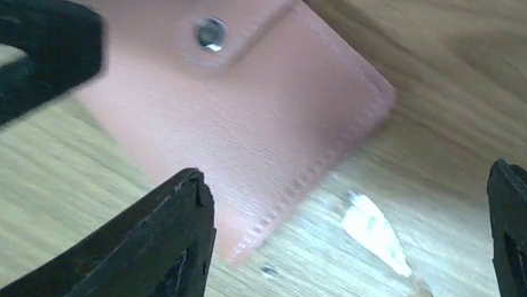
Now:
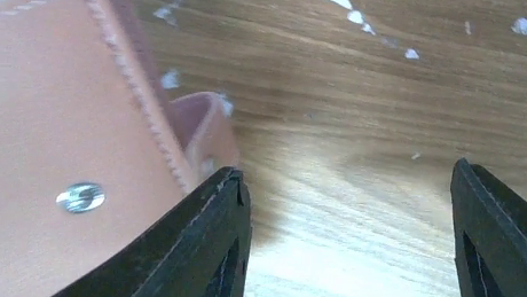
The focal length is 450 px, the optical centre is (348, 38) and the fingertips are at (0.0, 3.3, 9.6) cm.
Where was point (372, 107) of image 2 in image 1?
out of view
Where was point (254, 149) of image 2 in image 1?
[362, 11]
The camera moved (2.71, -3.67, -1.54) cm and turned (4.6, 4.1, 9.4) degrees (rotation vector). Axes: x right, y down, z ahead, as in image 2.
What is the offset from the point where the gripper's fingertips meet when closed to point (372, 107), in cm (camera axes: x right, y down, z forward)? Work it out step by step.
Match in image 1: out of view, so can't triangulate
Estimated depth ~ 15.5 cm
Right of the camera = (x - centre x) * depth / focal length = (372 - 348) * 15.5 / 450 = 0.8 cm
Down from the camera = (y - centre y) * depth / focal length = (107 - 38) * 15.5 / 450 = 2.4 cm
Offset = (right, down, depth) - fingertips = (0.8, 2.4, 15.5) - (0.0, 3.3, 9.6) = (0.8, -0.9, 5.9) cm
Between the fingers? no
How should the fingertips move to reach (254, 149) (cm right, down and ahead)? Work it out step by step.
Match in image 1: (362, 11)
Lens distortion: small
Corrected for the turn = (362, 11) rotated by (-4.6, -4.1, -9.4) degrees = (328, 48)
Parallax in y = 48 - 149 = -101 px
Pixels from centre = 48 - 38 = 10 px
Depth = (focal length * move down - pixels from centre * move ahead) / parallax = (450 * (-3.67) - 10 * (-1.54)) / (-101) = (-1651.5 - (-15.4)) / (-101) = -1636.1 / (-101) = 16.2 cm
Right of the camera = (x - centre x) * depth / focal length = (254 - 348) * 16.2 / 450 = -3.4 cm
Down from the camera = (y - centre y) * depth / focal length = (149 - 38) * 16.2 / 450 = 4.0 cm
Offset = (right, down, depth) - fingertips = (-3.4, 4.0, 16.2) - (0.0, 3.3, 9.6) = (-3.4, 0.7, 6.6) cm
Between the fingers? no
